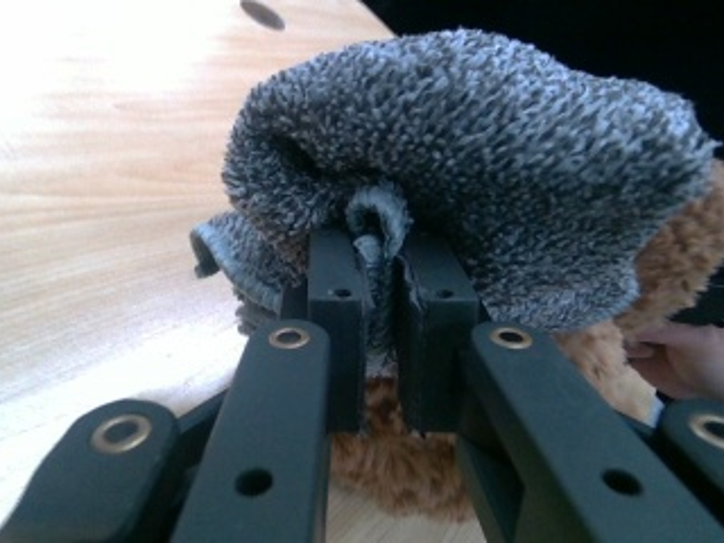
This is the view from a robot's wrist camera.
Prompt: depth from camera for the hat at [496, 148]
In mm, please.
Response: Around 92 mm

Prompt: Range to the point at [453, 250], in mm?
Response: Around 108 mm

Prompt: Please give distance of the point at [512, 385] from the hat at [496, 148]. In mm, please.
Response: Around 46 mm

